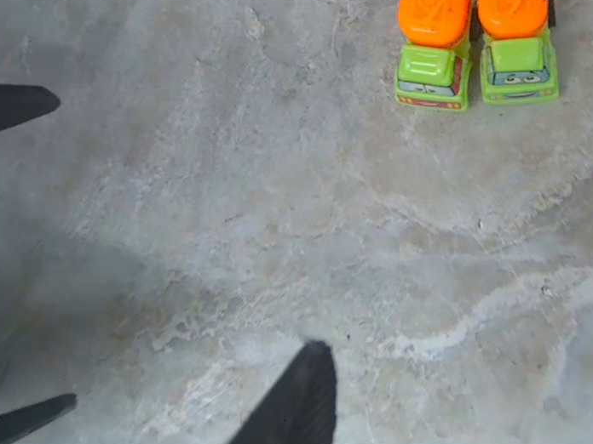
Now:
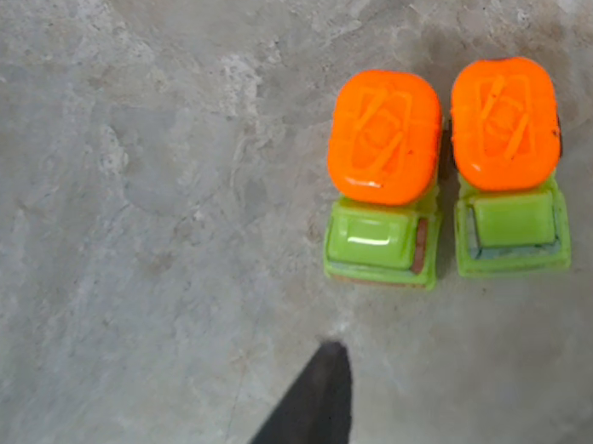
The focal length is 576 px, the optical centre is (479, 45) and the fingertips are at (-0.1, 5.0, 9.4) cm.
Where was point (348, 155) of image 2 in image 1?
[411, 11]
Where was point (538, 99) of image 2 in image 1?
out of view
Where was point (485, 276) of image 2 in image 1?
[500, 102]
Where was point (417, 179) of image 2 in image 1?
[454, 28]
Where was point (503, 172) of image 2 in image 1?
[509, 22]
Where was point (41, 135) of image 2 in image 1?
[207, 14]
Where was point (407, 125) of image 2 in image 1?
out of view
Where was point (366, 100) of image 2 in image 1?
out of view
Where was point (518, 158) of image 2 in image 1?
[519, 13]
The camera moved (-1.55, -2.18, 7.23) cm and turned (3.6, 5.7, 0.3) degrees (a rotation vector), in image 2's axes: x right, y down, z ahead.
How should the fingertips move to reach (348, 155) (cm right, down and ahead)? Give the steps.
Same point in image 1: (411, 11)
Lens distortion: small, but non-square pixels can throw off triangulation
Depth by eye ≈ 13.3 cm
Right of the camera = (x − centre x) × depth ÷ focal length = (348 − 479) × 13.3 ÷ 576 = -3.0 cm
Down from the camera = (y − centre y) × depth ÷ focal length = (155 − 45) × 13.3 ÷ 576 = 2.5 cm
Offset = (right, down, depth) − fingertips = (-3.0, 2.5, 13.3) − (-0.1, 5.0, 9.4) = (-2.9, -2.5, 3.9) cm
Is that point where the fingertips would close? no
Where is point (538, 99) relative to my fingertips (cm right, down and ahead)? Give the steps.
Same point in image 1: out of view, so can't triangulate
Depth by eye ≈ 13.6 cm
Right of the camera = (x − centre x) × depth ÷ focal length = (538 − 479) × 13.6 ÷ 576 = 1.4 cm
Down from the camera = (y − centre y) × depth ÷ focal length = (99 − 45) × 13.6 ÷ 576 = 1.3 cm
Offset = (right, down, depth) − fingertips = (1.4, 1.3, 13.6) − (-0.1, 5.0, 9.4) = (1.5, -3.7, 4.2) cm
Is that point where the fingertips would close? no
